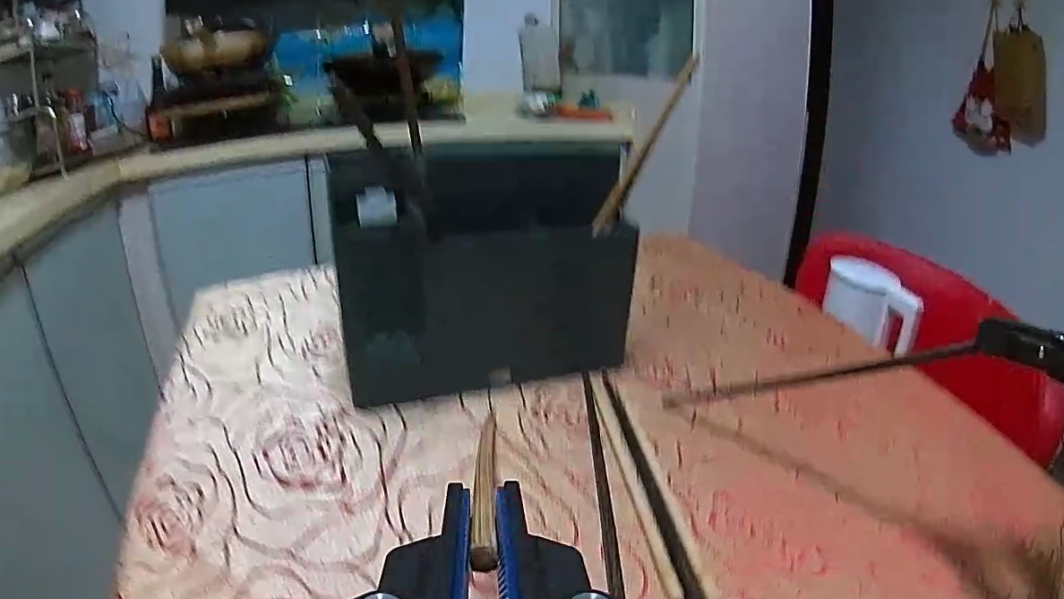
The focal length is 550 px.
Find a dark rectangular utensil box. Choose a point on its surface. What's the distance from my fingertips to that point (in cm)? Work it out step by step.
Where the fingertips would meet: pixel (473, 511), depth ≈ 13.1 cm
Dark rectangular utensil box: pixel (508, 291), depth ≈ 36.2 cm
Forward = object depth - fingertip depth = 36.2 - 13.1 = 23.1 cm
Right of the fingertips ≈ 2.2 cm
Down from the fingertips ≈ -8.4 cm
Distance = √(forward² + right² + down²) = √(23.1² + 2.2² + (-8.4)²) = 24.7 cm
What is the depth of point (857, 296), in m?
0.717
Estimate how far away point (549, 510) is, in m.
0.295
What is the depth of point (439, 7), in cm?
144.0
